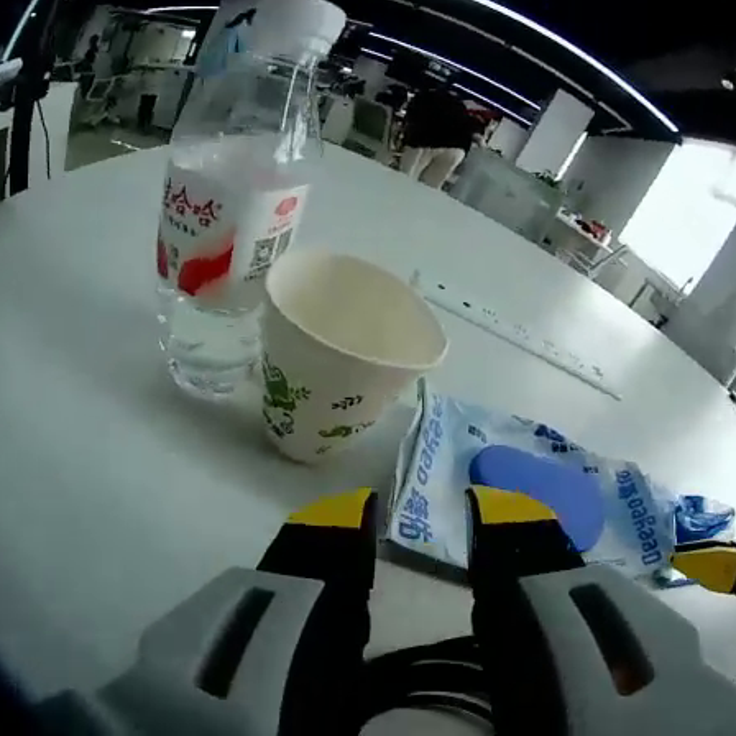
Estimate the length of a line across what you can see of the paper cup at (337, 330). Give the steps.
Real size ≈ 7.9 cm
Opposite edges: (264, 398), (395, 277)
Apparent size = √((395 − 264)² + (398 − 277)²) = 178 px
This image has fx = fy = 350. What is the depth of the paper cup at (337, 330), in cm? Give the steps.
Depth = focal length × real size / apparent size = 350 × 7.9 / 178 = 15.5 cm
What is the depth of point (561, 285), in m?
0.673
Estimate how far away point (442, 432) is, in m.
0.195
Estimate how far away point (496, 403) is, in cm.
26.4
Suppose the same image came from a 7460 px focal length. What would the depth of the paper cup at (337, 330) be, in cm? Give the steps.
Depth = focal length × real size / apparent size = 7460 × 7.9 / 178 = 331.1 cm
